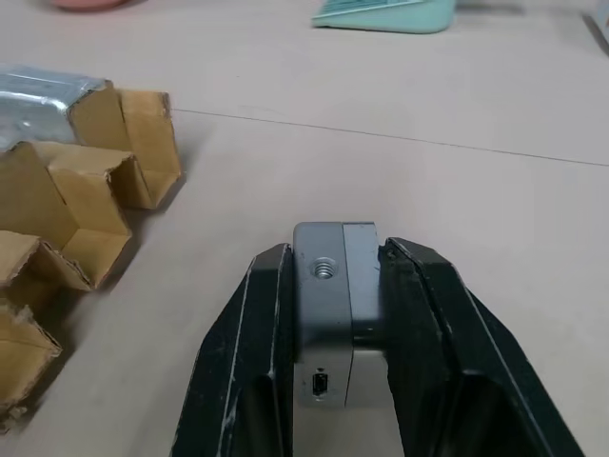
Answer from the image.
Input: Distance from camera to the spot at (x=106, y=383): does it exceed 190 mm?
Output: No.
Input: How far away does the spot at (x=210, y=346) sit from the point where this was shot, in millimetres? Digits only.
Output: 63
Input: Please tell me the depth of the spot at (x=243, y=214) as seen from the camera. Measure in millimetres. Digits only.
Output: 163
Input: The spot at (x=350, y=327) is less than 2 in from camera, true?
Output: No.
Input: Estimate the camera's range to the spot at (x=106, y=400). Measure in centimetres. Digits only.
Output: 10.8
